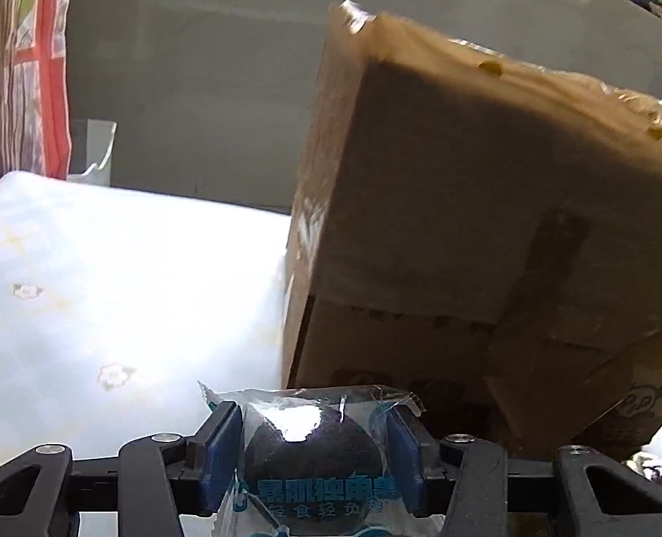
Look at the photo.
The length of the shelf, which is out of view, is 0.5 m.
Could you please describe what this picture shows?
A black gripper holds a dark item in clear plastic packaging with blue lettering, in front of a brown cardboard box beside a pale, flower-patterned surface.

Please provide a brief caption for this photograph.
Gripper holding a packaged item near a cardboard box

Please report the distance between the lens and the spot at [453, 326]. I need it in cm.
Roughly 27.0 cm from the viewpoint.

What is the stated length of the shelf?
0.5 m

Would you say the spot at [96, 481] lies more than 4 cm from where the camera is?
yes

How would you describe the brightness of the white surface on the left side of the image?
Very bright and partly overexposed

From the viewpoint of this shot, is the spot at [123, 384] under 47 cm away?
yes

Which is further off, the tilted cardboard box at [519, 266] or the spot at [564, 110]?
It's the tilted cardboard box at [519, 266].

